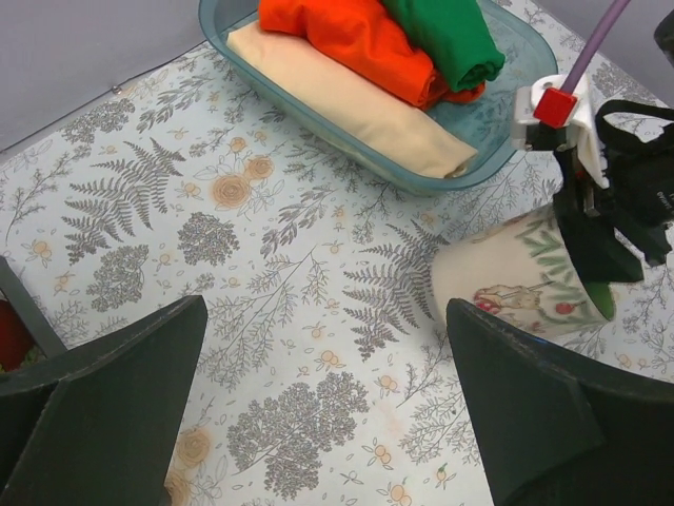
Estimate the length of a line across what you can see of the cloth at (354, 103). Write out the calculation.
Physical span ≈ 27.6 cm
Edge pixels: (235, 31), (461, 169)
Span in the image = √((461 - 235)² + (169 - 31)²) = 265 px
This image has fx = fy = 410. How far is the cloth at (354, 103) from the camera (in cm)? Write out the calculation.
Distance from the camera = focal length × physical span / span in the image = 410 × 27.6 / 265 = 42.7 cm
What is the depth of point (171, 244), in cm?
41.6
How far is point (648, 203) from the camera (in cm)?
26.8
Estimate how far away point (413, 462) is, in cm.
36.8
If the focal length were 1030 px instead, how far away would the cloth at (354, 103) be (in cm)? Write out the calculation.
Distance from the camera = focal length × physical span / span in the image = 1030 × 27.6 / 265 = 107.3 cm
